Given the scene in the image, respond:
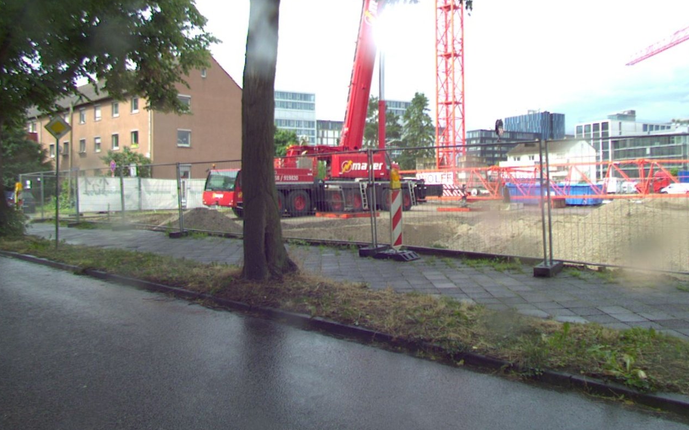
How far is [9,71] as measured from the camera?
46.1ft

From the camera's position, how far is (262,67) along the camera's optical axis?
7172 millimetres

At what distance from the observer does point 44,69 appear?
16.4m

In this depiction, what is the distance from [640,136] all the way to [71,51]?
14.7m

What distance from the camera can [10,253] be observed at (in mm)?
13031

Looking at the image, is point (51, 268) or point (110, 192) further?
point (110, 192)

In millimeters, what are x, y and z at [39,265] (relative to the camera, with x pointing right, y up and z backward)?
(-6267, -982, -11477)

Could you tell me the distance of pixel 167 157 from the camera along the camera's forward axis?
1705 inches

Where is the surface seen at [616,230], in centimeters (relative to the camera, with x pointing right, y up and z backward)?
(923, -50, -1847)

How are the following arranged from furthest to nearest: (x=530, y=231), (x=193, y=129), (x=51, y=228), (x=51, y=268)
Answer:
(x=193, y=129) > (x=530, y=231) > (x=51, y=228) > (x=51, y=268)

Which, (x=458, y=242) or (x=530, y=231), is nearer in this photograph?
(x=530, y=231)

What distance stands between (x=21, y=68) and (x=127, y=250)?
18.4ft

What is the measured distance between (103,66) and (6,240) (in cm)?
695

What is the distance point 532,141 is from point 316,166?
4712 millimetres

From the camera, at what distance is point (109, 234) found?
17249 mm

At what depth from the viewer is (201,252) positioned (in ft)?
40.1

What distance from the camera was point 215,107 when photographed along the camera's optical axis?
46.5 meters

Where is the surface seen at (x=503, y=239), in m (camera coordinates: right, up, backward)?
(6.94, -1.05, -23.92)

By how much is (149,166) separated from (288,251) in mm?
37433

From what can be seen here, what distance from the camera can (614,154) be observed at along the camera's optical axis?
742cm

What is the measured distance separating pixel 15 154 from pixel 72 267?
1390 inches

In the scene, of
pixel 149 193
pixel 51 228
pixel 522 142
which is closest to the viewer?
pixel 522 142

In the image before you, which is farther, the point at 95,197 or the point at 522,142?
the point at 95,197
